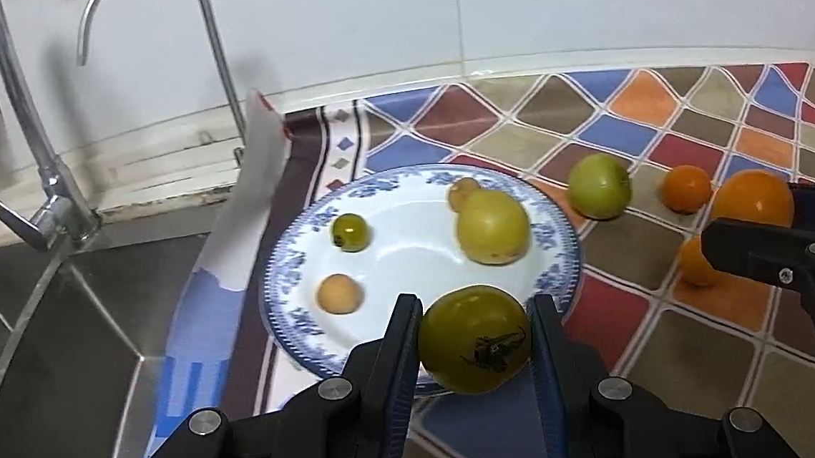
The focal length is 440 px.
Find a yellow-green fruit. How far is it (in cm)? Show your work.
Pixel: (494, 226)
Opposite edges: (454, 226), (530, 226)
Size in pixels = 530 − 454 = 76 px
Actual size ≈ 4.9 cm
Depth = focal length × actual size ÷ size in pixels = 440 × 4.9 ÷ 76 = 28.4 cm
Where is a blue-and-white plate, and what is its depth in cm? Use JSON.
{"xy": [308, 232], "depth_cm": 32.5}
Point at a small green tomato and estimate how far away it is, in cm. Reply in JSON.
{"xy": [350, 232], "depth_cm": 30.5}
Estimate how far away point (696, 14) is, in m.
0.470
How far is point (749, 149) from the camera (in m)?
0.402
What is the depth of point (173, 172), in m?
0.442
